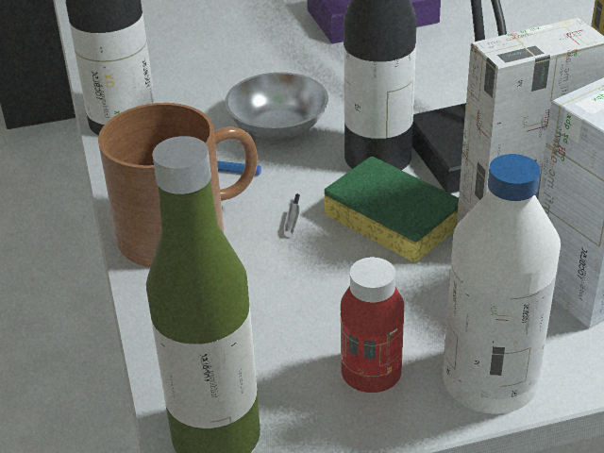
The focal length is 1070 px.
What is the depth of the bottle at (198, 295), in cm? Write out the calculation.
True size ≈ 5.8 cm
Edges: (148, 300), (248, 291)
Size in the image = √((248 - 148)² + (300 - 291)²) = 100 px
Distance = focal length × true size / size in the image = 1070 × 5.8 / 100 = 62.1 cm
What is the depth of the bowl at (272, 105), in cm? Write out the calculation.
True size ≈ 9.3 cm
Edges: (226, 105), (326, 105)
Size in the image = 326 - 226 = 100 px
Distance = focal length × true size / size in the image = 1070 × 9.3 / 100 = 99.5 cm
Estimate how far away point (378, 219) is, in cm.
84.9
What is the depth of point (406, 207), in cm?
85.8
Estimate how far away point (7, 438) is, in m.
1.62
